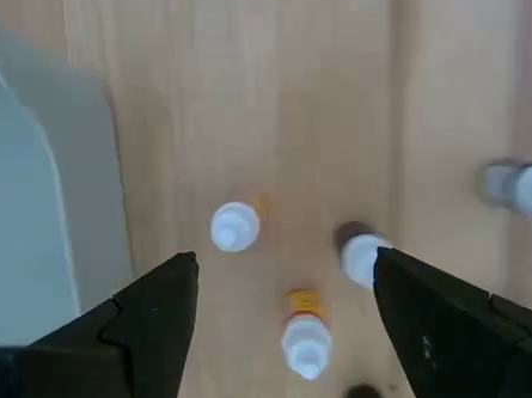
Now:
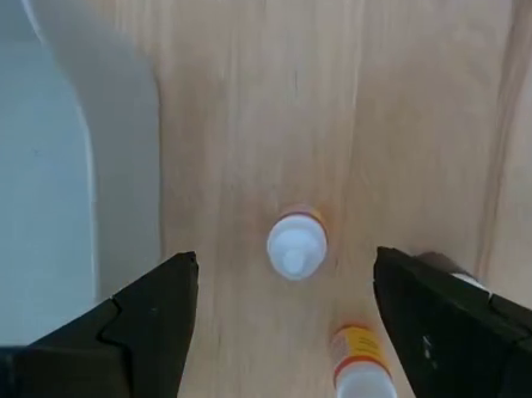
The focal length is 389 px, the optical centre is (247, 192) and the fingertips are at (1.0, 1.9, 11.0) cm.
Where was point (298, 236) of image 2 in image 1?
[236, 218]
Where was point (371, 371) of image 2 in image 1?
[310, 321]
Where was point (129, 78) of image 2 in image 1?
[83, 101]
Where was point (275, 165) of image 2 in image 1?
[217, 163]
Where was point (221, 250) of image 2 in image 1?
[183, 239]
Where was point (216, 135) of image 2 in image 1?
[166, 144]
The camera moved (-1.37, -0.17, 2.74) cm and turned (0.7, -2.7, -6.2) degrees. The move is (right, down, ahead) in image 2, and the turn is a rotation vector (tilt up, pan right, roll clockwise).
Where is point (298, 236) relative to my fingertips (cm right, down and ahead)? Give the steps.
Match in image 1: (236, 218)
Lens distortion: small
Corrected for the turn = (236, 218) rotated by (-0.7, 2.7, 6.2) degrees = (251, 222)
Parallax in x = 251 - 298 = -47 px
Pixels from centre = 251 - 247 = 4 px
Depth = (focal length * move right - pixels from centre * move ahead) / parallax = (389 * (-1.37) - 4 * 2.74) / (-47) = (-532.93 - 10.96) / (-47) = -543.89 / (-47) = 11.6 cm
Right of the camera = (x - centre x) * depth / focal length = (298 - 247) * 11.6 / 389 = 1.5 cm
Down from the camera = (y - centre y) * depth / focal length = (236 - 192) * 11.6 / 389 = 1.3 cm
Offset = (right, down, depth) - fingertips = (1.5, 1.3, 11.6) - (1.0, 1.9, 11.0) = (0.5, -0.6, 0.6) cm
Would the fingertips close on that exact spot? maybe
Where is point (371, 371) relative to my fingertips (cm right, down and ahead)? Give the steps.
Match in image 1: (310, 321)
Lens distortion: small
Corrected for the turn = (310, 321) rotated by (-0.7, 2.7, 6.2) degrees = (314, 334)
Parallax in x = 314 - 371 = -57 px
Pixels from centre = 314 - 247 = 67 px
Depth = (focal length * move right - pixels from centre * move ahead) / parallax = (389 * (-1.37) - 67 * 2.74) / (-57) = (-532.93 - 183.58) / (-57) = -716.51 / (-57) = 12.6 cm
Right of the camera = (x - centre x) * depth / focal length = (371 - 247) * 12.6 / 389 = 4.0 cm
Down from the camera = (y - centre y) * depth / focal length = (371 - 192) * 12.6 / 389 = 5.8 cm
Offset = (right, down, depth) - fingertips = (4.0, 5.8, 12.6) - (1.0, 1.9, 11.0) = (3.0, 3.9, 1.6) cm
Would the fingertips close on that exact spot? no
